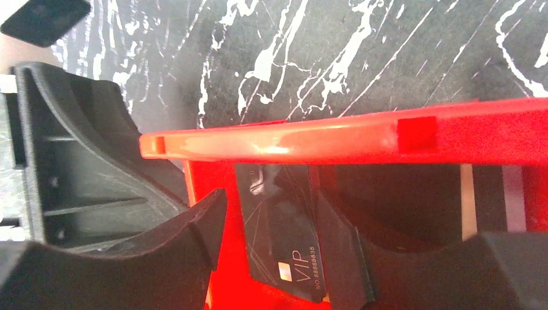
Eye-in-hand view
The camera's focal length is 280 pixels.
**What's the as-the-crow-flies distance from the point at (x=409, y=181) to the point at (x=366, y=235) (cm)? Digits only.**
6.1

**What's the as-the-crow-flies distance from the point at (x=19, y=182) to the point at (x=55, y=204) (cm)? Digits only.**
1.9

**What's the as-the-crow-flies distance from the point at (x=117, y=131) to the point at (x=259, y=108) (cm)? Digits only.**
11.4

